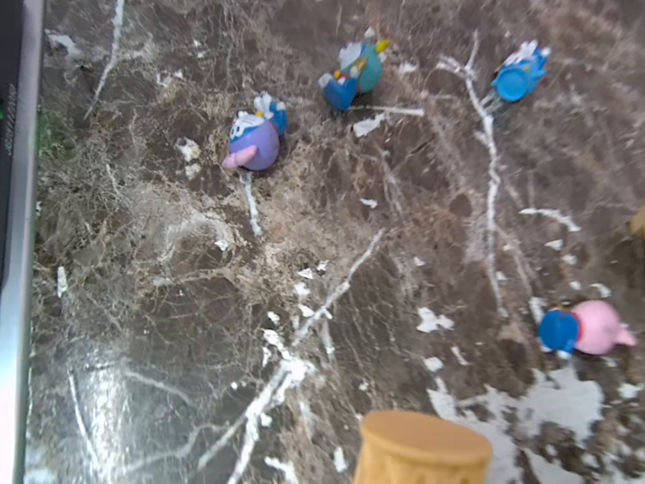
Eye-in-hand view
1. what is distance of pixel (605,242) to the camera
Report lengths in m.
0.286
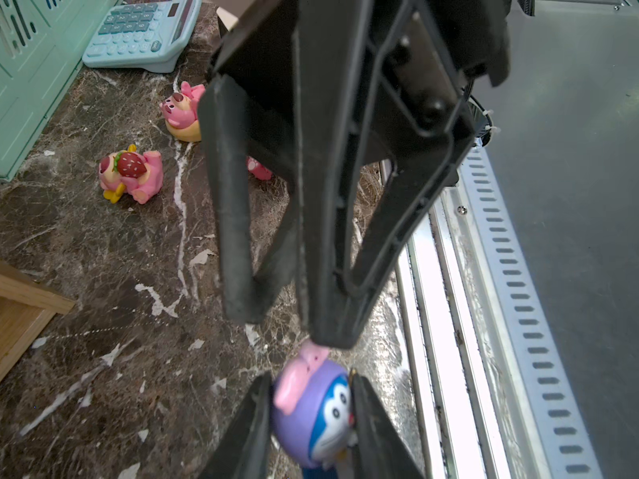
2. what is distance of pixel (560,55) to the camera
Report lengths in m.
0.424
